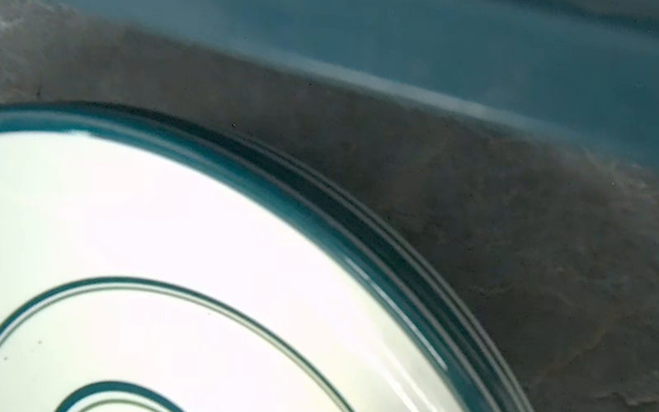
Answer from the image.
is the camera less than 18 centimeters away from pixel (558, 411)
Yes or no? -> Yes
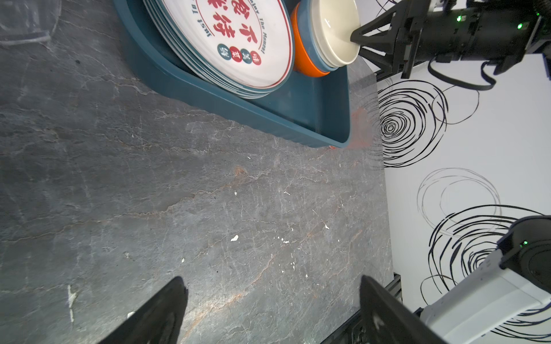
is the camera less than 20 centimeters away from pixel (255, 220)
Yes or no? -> No
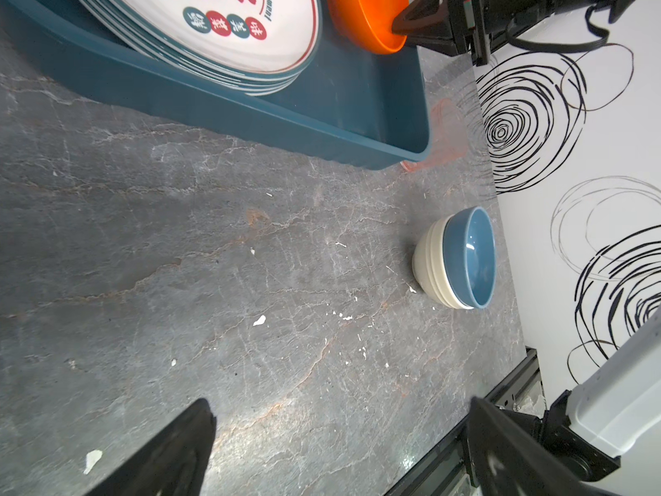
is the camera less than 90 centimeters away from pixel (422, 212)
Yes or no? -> Yes
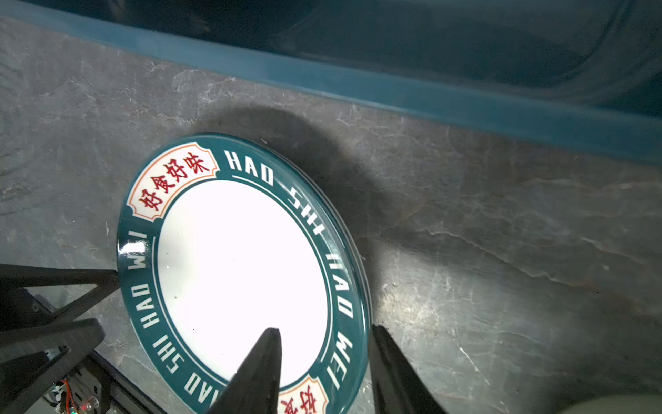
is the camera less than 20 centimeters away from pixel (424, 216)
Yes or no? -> Yes
